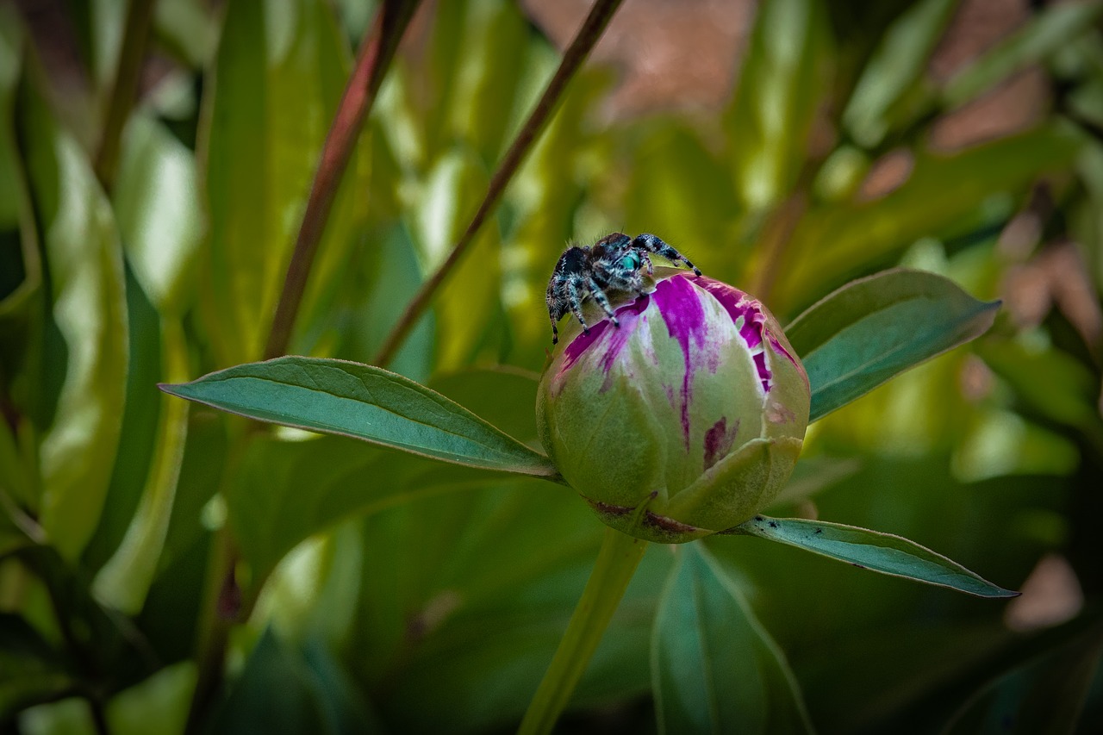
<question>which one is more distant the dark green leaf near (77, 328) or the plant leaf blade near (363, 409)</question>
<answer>The dark green leaf</answer>
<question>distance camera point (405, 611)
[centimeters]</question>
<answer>24.4 centimeters</answer>
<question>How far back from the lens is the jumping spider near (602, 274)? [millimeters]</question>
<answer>149 millimeters</answer>
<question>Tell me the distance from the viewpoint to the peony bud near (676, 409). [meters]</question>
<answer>0.137 meters</answer>
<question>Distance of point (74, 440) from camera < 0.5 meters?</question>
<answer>Yes</answer>
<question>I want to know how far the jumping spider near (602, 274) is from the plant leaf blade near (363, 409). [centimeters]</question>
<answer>3.1 centimeters</answer>
